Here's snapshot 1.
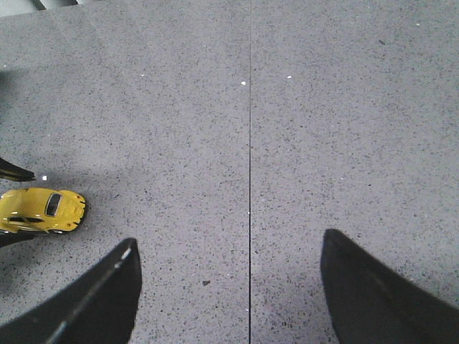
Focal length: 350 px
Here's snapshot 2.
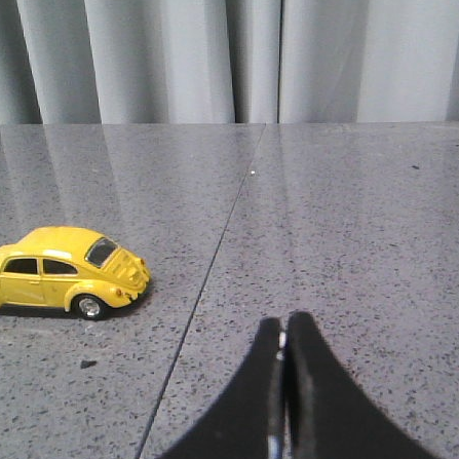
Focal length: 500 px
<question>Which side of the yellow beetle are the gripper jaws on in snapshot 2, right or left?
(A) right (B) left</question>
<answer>(A)</answer>
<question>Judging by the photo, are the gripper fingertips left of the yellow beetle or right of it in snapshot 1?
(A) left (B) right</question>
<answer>(B)</answer>
